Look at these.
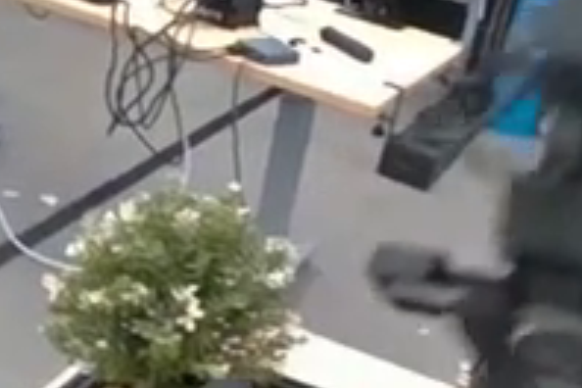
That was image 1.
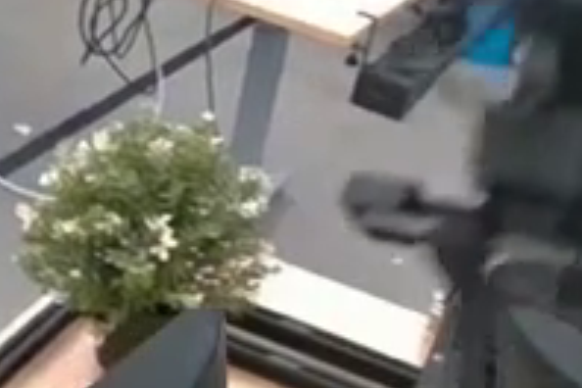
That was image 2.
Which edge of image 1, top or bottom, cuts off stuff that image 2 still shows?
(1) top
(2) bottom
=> (2) bottom
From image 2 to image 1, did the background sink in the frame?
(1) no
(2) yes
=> (2) yes
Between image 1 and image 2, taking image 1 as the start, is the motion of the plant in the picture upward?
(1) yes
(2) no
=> (1) yes
